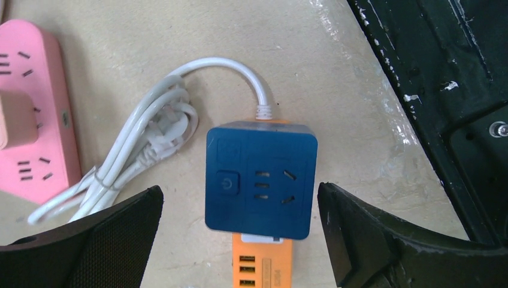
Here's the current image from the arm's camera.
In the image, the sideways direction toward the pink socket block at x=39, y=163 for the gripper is left.
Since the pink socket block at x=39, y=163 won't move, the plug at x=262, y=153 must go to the left in the image to meet it.
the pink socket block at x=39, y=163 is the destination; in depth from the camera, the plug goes farther
